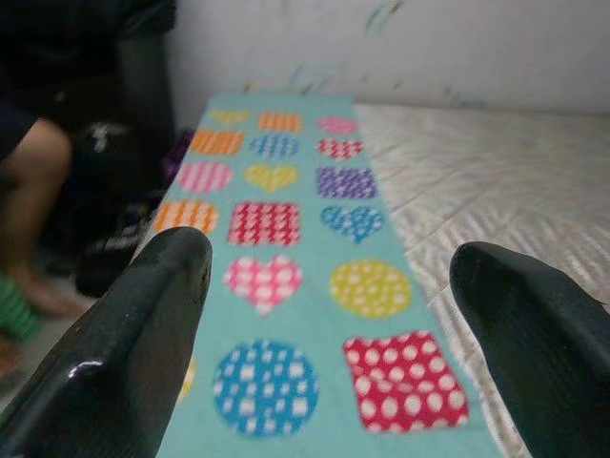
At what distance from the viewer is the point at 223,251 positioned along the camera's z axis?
68.7 cm

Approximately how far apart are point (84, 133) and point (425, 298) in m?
0.967

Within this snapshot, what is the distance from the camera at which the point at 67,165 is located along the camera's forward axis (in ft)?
2.877

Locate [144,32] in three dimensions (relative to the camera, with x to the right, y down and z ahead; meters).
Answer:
(-0.401, -0.473, 0.931)

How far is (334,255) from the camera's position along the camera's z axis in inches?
27.48

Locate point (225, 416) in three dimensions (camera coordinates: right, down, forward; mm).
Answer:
(-99, 218, 451)

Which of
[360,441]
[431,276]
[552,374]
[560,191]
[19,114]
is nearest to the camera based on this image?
[552,374]

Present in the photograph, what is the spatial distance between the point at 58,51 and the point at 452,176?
39.08 inches

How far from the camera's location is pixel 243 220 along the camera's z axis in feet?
2.500

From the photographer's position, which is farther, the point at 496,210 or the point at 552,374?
the point at 496,210

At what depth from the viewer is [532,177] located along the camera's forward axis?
0.999 metres

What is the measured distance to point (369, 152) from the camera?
3.473 ft

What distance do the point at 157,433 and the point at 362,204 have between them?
0.784 metres

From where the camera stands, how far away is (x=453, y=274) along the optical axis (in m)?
0.104

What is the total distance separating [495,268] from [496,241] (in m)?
0.751

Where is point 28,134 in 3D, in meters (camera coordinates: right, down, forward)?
(-0.587, -0.197, 0.800)

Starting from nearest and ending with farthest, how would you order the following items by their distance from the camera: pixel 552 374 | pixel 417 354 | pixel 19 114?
pixel 552 374 → pixel 417 354 → pixel 19 114

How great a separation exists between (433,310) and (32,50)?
1044 mm

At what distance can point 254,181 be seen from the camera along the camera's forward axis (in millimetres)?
879

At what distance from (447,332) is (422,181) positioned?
0.460m

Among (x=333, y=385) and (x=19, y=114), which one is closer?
(x=333, y=385)

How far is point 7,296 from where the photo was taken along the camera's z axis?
895 millimetres

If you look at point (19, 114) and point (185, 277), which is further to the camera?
point (19, 114)
